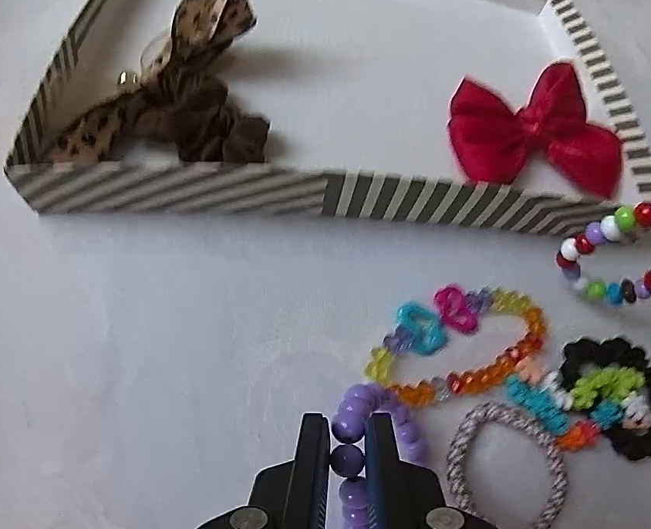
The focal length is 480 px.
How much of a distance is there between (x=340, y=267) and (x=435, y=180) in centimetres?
5.5

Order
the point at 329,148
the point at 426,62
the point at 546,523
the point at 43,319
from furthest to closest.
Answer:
the point at 426,62, the point at 329,148, the point at 43,319, the point at 546,523

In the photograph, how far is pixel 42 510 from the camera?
148 mm

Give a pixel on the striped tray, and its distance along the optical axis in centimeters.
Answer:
[193,190], 19.3 centimeters

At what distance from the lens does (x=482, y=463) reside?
174mm

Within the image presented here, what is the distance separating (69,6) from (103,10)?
2.57 inches

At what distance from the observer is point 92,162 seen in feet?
0.66

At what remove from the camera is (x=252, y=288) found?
198mm

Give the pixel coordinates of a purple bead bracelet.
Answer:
(352,514)

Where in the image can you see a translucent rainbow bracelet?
[470,345]

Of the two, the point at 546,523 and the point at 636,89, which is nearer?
the point at 546,523

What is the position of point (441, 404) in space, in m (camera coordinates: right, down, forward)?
(0.047, 0.057, 0.184)

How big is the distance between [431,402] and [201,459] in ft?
0.31

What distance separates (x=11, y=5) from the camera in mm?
276

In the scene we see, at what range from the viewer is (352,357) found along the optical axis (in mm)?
190

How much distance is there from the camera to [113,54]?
0.829ft

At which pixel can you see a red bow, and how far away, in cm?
(533,128), 23.4 cm

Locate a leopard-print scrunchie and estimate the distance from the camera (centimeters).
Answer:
(170, 96), 22.4 centimeters

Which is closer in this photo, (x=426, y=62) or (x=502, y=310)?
(x=502, y=310)

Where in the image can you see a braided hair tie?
[511,474]

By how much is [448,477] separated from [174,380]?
115 millimetres

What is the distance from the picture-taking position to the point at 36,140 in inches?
7.66

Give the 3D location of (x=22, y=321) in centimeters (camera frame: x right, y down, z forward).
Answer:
(-13.6, 2.3, 18.0)
